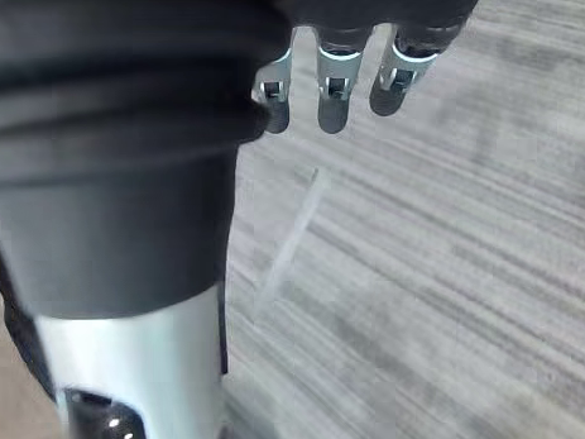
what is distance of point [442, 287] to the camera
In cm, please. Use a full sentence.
The range from the camera to point [442, 287] is 57.0 cm.

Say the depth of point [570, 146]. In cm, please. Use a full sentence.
The estimated depth of point [570, 146] from the camera is 52.3 cm.

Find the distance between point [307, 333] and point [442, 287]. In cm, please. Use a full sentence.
Taking depth into account, point [307, 333] and point [442, 287] are 23.1 cm apart.

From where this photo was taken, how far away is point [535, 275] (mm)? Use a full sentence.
The depth of point [535, 275] is 525 mm.

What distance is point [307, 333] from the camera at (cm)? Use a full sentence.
In camera coordinates, point [307, 333] has a depth of 65.2 cm.

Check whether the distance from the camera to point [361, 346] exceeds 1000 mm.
Nope

